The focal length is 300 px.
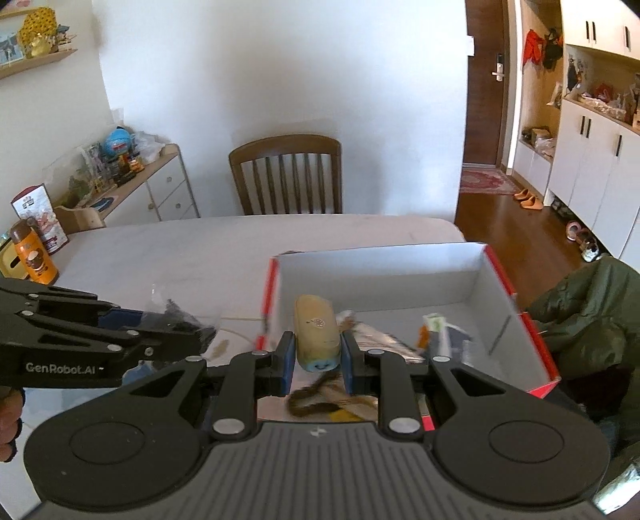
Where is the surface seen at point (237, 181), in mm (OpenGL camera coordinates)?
(-329, 349, -1166)

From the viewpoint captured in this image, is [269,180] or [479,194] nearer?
[269,180]

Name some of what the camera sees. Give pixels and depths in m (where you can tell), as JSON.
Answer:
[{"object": "yellowish soft roll", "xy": [317, 335], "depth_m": 0.131}, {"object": "wooden chair", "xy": [286, 175], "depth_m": 1.216}, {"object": "green jacket", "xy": [589, 315]}]

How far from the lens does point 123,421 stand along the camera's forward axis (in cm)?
4.9

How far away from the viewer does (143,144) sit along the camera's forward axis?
1.10 m

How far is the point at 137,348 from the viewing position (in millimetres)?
125

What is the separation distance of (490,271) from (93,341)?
395 mm

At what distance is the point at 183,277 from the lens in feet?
1.73

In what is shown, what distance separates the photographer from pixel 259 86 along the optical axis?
1.04 m

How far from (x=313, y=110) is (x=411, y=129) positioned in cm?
41.2

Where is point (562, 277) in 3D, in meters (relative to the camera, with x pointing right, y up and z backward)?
(1.515, -0.065, -1.391)

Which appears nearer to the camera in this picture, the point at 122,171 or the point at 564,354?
the point at 564,354

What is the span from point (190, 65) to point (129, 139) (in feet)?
1.46

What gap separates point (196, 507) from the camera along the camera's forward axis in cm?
3.2

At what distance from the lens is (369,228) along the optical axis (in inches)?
23.22

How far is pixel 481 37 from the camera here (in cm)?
178.8

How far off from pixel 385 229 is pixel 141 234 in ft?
1.97

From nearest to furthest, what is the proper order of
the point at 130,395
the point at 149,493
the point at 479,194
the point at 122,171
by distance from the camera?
the point at 149,493, the point at 130,395, the point at 122,171, the point at 479,194
